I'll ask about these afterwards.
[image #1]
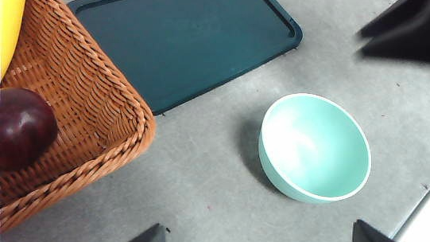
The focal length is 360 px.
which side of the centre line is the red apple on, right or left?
left

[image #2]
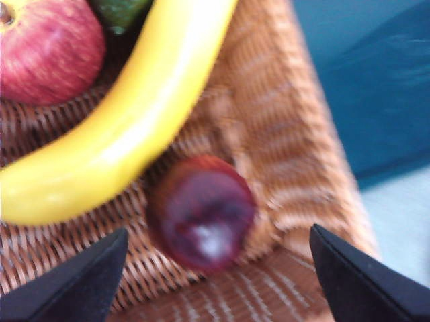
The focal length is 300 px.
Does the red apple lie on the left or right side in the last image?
left

